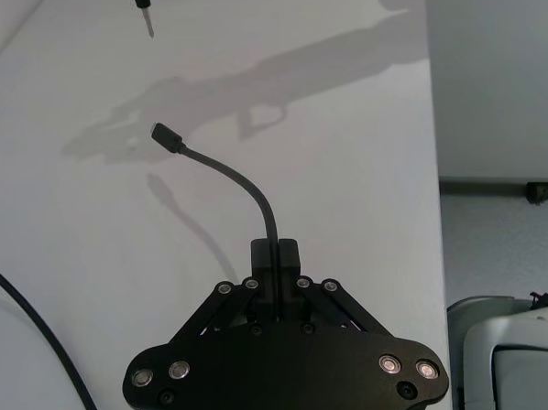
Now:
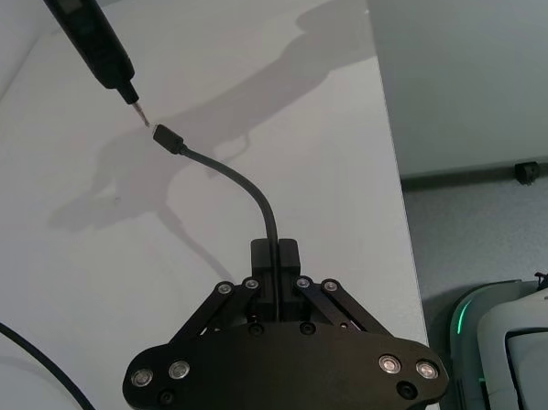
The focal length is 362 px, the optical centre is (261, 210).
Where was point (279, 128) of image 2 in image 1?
[314, 102]
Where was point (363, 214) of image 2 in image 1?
[394, 202]
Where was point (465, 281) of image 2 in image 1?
[459, 290]
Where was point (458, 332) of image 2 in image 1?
hidden
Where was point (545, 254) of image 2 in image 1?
[541, 276]
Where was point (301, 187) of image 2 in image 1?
[332, 165]
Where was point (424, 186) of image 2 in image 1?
hidden
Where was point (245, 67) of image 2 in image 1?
[284, 35]
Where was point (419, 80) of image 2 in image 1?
[448, 81]
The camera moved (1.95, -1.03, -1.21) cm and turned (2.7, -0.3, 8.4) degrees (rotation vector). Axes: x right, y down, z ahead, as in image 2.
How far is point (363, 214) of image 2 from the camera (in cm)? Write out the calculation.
Match in image 1: (394, 202)
Lens distortion: small
With the camera's turn undone = (394, 202) rotated by (-2.7, 0.3, -8.4) degrees = (395, 200)
Disparity in x = 395 - 363 = 32 px
Pixels from centre = 395 - 261 = 134 px
Depth = (focal length · move right - pixels from centre · move ahead) / disparity = (362 · 1.95 - 134 · (-1.21)) / 32 = (705.9 - (-162.14)) / 32 = 868.04 / 32 = 27.1 cm
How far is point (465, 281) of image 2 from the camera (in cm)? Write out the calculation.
Match in image 1: (459, 290)
Lens distortion: small
With the camera's turn undone = (459, 290) rotated by (-2.7, 0.3, -8.4) degrees = (474, 278)
Disparity in x = 474 - 465 = 9 px, too small to triangulate
Estimated depth ≈ 115.4 cm
